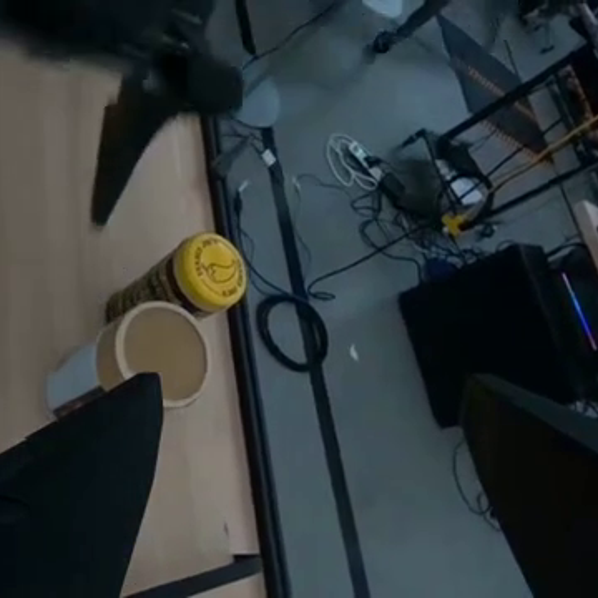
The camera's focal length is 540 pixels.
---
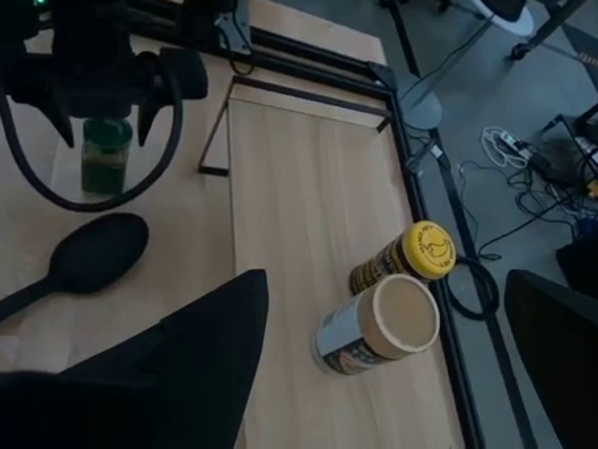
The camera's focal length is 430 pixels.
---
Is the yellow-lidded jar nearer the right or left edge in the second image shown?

right

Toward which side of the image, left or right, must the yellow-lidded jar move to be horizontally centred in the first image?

right

